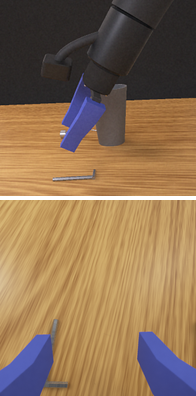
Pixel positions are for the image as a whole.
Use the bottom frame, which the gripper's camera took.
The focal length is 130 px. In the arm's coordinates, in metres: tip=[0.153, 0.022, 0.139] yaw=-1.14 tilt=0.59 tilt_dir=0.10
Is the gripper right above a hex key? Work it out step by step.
Hex key: at (53, 337)
Where the gripper would land: (84, 344)
Error right in the image ≈ -0.033 m
Error up in the image ≈ 0.007 m
Image right, in the arm's axes = (cos(yaw), sin(yaw)) = (cos(-1.14), sin(-1.14)) = (0.418, -0.909)
Image up, in the arm's axes = (-sin(yaw), cos(yaw)) = (0.909, 0.418)
Move = error right × image right + error up × image up = -0.033 × (0.418, -0.909) + 0.007 × (0.909, 0.418) = (-0.007, 0.033) m
Target = tip + move = (0.153, 0.022) + (-0.007, 0.033) = (0.146, 0.055) m
Distance to move = √((-0.007)² + 0.033²) = 0.034 m
Lined up (within 0.02 m)? 0.034 ≥ 0.02, so no
